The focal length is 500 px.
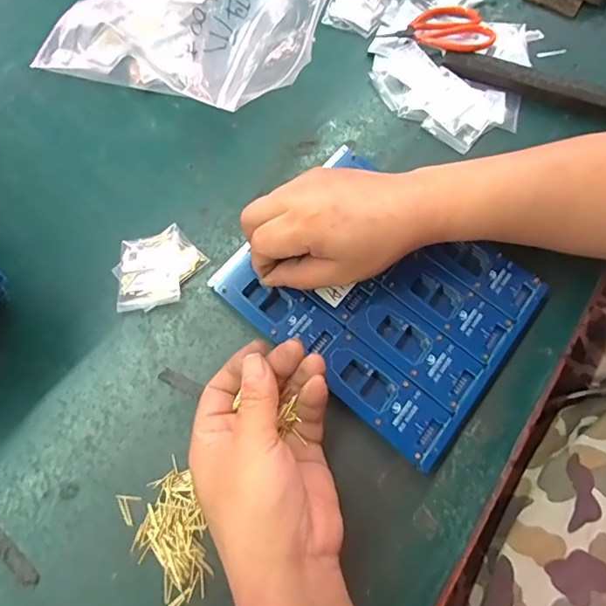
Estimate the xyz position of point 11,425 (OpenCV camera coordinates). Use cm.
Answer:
(-19.3, 7.8, 34.3)

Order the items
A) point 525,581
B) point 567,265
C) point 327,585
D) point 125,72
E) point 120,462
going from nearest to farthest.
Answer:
point 327,585, point 525,581, point 120,462, point 567,265, point 125,72

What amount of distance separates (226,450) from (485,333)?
0.642 ft

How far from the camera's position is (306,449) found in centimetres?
31.5

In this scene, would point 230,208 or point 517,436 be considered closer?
point 517,436

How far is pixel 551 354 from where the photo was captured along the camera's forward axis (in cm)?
37.1

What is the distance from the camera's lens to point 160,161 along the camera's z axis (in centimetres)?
40.5

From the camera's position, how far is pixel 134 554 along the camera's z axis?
1.059 ft

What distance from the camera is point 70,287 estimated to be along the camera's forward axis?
37.4 centimetres

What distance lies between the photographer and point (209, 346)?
1.190ft

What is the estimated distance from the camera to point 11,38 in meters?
0.45

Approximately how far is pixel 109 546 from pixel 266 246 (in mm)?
204

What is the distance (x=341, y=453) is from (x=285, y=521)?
9.0cm

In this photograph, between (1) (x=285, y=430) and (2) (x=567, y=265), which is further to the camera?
(2) (x=567, y=265)

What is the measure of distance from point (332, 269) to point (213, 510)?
15.1 cm

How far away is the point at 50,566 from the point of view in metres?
0.32

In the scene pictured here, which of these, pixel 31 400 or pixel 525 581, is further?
pixel 31 400

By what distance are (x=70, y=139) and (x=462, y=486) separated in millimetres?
403

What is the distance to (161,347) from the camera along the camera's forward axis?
36.1cm

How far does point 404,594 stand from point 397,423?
3.74 inches

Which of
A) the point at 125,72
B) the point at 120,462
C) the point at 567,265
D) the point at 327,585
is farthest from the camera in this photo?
the point at 125,72

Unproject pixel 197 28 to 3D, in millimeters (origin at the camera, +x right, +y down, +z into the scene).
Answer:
(-75, -196, 327)

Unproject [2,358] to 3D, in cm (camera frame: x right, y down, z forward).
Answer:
(-21.2, 3.6, 35.7)
